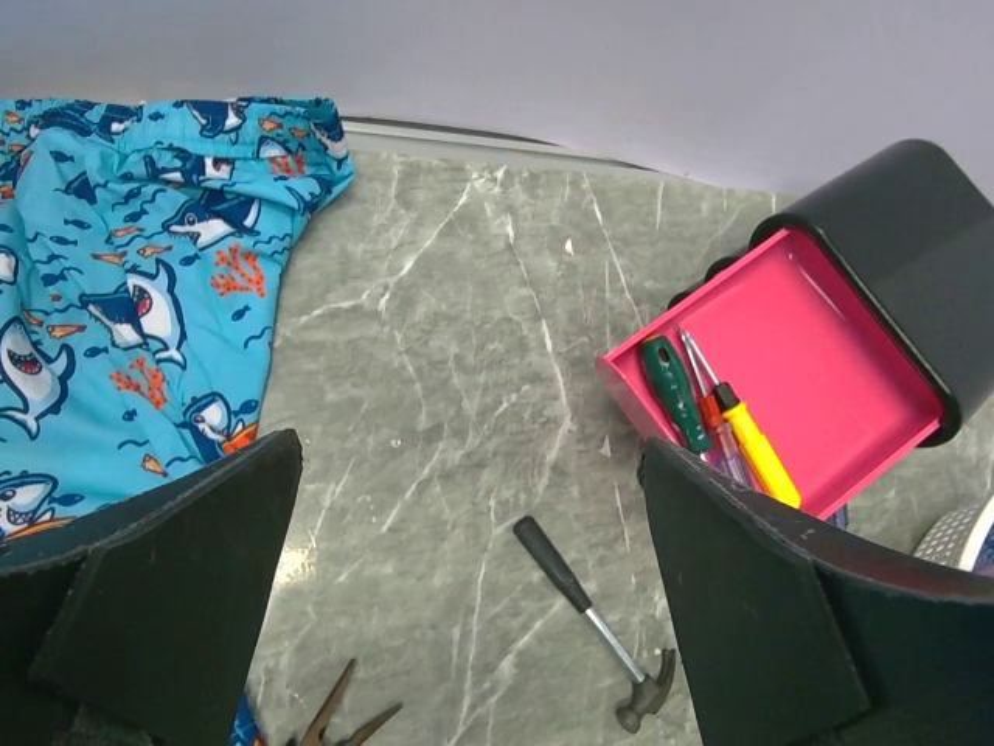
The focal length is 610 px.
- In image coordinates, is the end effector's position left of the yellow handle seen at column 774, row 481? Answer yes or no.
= Yes
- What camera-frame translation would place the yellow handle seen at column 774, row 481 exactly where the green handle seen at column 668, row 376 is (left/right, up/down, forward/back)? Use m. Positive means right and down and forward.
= (-0.07, -0.07, 0.01)
